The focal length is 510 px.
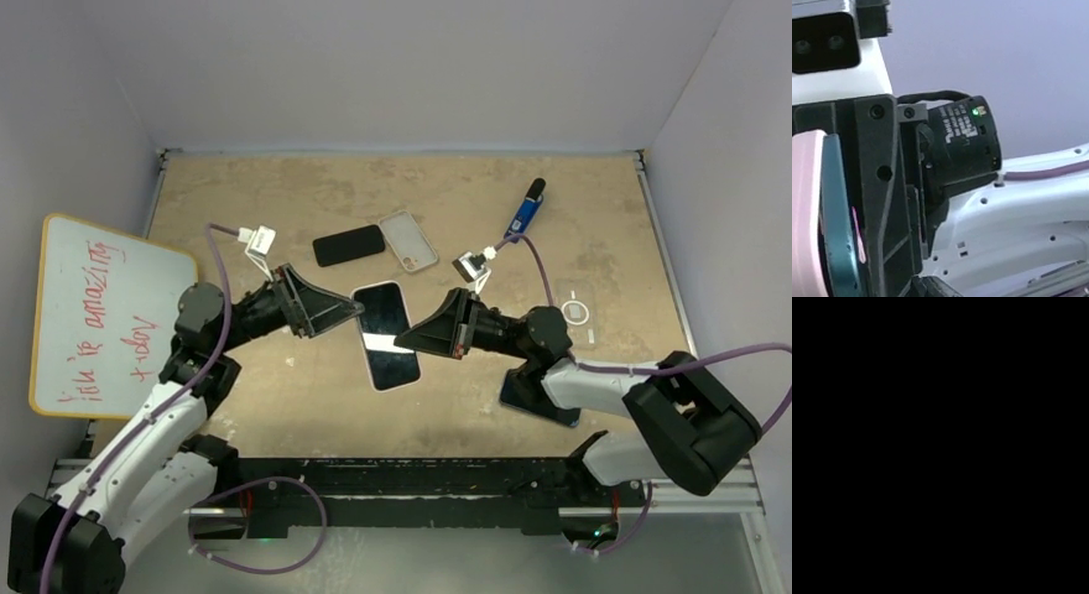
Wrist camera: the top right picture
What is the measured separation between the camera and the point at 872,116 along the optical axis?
0.270m

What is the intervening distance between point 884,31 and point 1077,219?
0.264 meters

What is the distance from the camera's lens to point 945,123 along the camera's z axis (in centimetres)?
35.9

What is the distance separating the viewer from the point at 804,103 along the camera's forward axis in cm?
27.4

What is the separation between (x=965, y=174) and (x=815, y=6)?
161 mm

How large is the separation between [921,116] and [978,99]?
3.81 inches

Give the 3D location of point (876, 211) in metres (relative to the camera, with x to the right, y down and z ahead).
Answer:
(-0.031, 0.030, 0.241)

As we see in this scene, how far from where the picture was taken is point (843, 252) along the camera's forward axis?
0.434 feet

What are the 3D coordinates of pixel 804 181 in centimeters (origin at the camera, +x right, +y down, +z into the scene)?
(-3.9, 0.9, 14.4)

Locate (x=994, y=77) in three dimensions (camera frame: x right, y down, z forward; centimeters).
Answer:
(7.0, -10.0, 77.2)

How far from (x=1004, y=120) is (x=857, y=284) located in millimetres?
671

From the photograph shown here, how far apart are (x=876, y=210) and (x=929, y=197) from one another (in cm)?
14.0

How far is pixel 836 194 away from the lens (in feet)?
0.484

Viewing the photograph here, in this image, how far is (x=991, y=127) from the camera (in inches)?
14.28

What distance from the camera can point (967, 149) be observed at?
357 millimetres

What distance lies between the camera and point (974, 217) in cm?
43.3

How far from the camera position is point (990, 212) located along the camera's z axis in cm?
43.5

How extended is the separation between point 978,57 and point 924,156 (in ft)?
1.436
